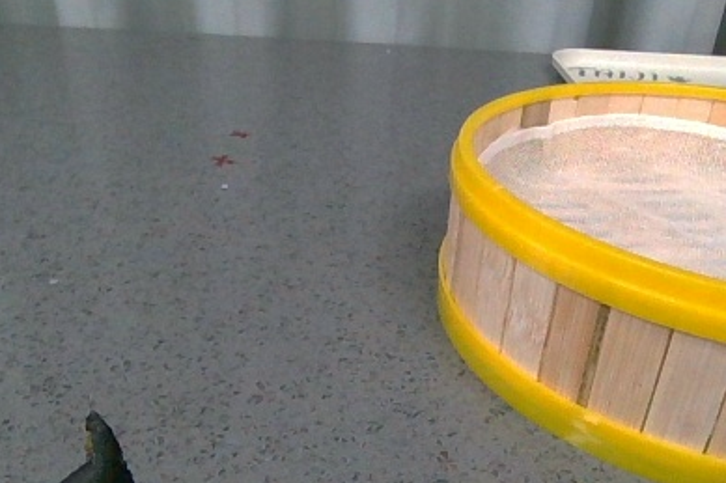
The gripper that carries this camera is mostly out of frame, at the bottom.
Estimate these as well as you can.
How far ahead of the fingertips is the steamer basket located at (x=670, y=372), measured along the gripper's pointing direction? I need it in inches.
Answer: 3.6 in
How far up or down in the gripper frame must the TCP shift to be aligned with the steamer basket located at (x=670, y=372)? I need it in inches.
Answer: down 1.8 in
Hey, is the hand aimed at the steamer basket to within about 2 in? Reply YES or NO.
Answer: NO
